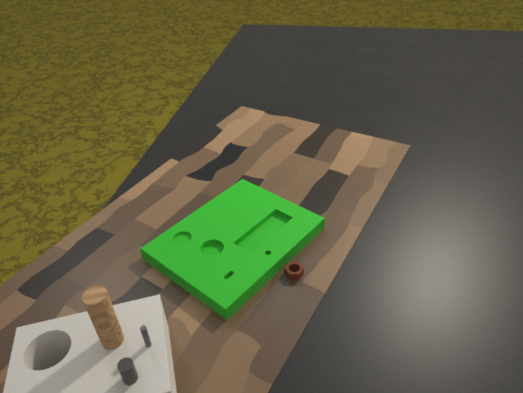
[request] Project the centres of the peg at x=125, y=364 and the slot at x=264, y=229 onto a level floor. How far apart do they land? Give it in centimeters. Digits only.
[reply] 19.7
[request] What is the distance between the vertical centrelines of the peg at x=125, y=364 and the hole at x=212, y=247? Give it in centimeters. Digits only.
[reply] 15.6
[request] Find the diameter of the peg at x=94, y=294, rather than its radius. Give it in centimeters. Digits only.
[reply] 1.6
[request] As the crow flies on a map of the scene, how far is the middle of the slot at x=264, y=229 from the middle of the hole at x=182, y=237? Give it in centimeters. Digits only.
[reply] 8.4
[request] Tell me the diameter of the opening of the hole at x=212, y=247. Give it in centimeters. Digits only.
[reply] 2.3
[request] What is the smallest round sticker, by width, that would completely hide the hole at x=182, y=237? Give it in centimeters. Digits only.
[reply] 1.9
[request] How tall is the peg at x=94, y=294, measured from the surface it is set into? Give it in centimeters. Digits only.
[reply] 5.0
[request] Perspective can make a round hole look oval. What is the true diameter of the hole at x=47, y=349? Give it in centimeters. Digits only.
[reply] 3.2
